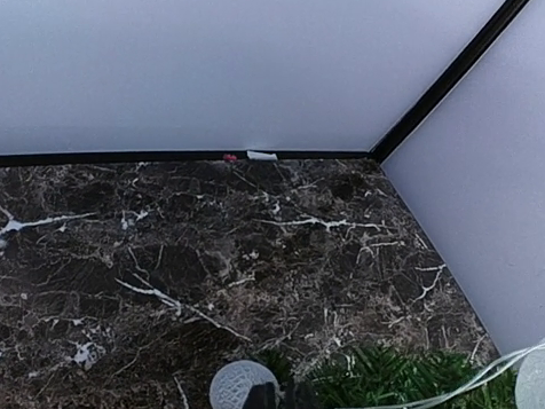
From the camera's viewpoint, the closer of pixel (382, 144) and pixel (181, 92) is pixel (181, 92).
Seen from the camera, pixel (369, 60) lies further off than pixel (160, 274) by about 8.0 in.
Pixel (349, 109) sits 29.4 in from the camera.
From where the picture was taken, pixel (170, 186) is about 20.7 in away.
